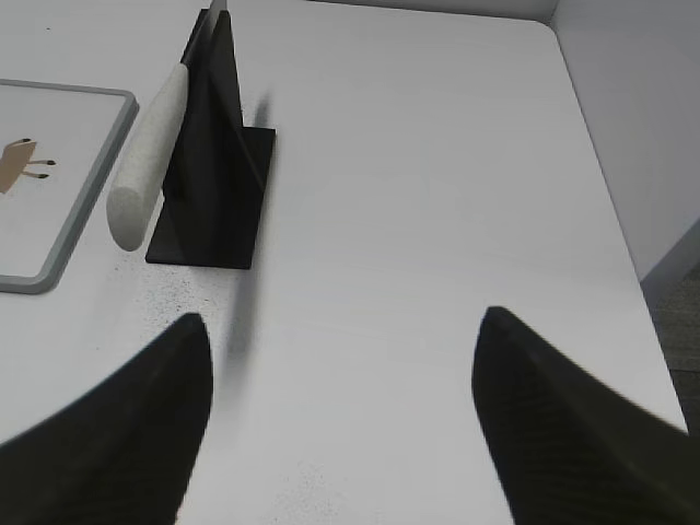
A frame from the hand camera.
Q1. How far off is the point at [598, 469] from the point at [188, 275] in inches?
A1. 14.5

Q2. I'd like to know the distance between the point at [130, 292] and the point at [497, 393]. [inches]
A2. 13.5

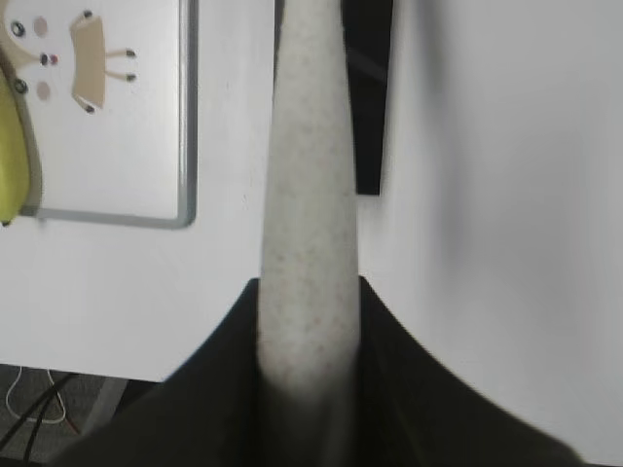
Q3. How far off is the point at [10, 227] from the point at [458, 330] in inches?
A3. 14.0

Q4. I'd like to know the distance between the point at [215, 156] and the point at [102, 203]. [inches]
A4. 3.7

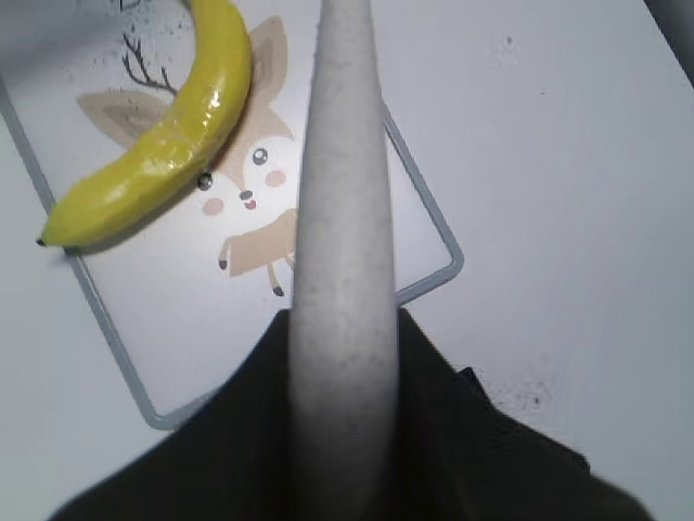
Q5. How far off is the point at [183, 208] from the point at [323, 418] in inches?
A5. 10.9

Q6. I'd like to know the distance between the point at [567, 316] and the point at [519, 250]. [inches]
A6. 2.1

